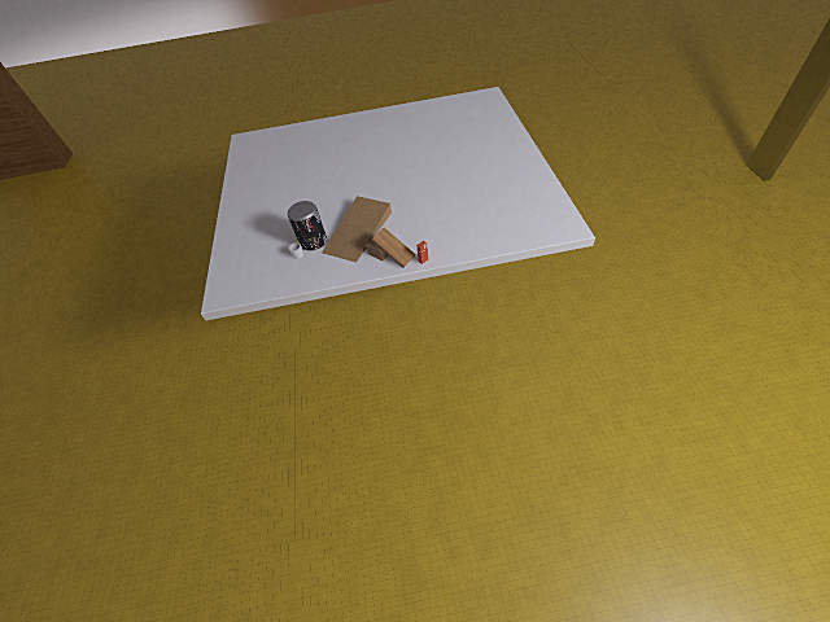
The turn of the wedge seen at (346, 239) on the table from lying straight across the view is 65°.
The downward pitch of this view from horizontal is 52°.
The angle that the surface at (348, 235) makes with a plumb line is 81°.
